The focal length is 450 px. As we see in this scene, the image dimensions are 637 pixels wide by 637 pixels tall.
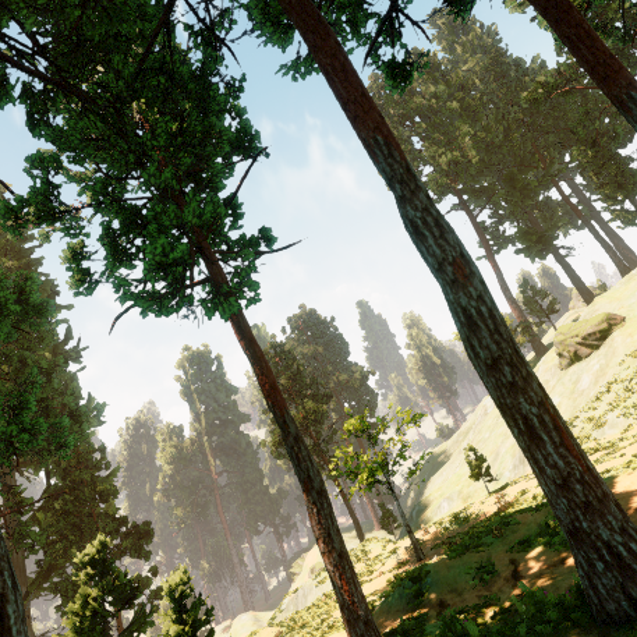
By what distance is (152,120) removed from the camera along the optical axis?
43.5 feet

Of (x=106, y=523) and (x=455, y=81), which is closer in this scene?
(x=106, y=523)

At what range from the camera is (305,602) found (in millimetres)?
29419

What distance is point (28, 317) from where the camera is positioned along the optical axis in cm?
2129

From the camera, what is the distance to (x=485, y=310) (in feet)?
23.1

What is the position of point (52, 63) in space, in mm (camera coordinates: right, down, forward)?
(-7106, -6854, 11350)

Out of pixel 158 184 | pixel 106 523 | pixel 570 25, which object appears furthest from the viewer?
pixel 106 523

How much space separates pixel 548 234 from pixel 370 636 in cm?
5711

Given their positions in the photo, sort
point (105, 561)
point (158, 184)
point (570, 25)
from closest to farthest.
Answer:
point (570, 25) < point (158, 184) < point (105, 561)

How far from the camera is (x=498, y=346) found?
686 cm

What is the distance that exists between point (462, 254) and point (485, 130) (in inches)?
2432

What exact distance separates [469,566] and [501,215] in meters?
60.1

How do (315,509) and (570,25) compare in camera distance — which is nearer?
(570,25)

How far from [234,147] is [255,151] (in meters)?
1.42

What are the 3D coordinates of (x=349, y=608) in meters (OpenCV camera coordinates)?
(0.70, 6.50, 10.76)

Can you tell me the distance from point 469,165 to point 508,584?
186ft

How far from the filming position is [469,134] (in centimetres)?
5716

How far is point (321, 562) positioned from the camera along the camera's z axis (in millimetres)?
71579

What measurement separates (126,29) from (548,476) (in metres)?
12.0

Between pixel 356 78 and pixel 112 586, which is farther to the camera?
pixel 112 586

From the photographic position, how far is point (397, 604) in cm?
1354

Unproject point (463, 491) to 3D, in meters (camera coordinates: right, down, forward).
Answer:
(12.85, 15.00, 40.98)

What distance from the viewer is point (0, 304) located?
18.8m
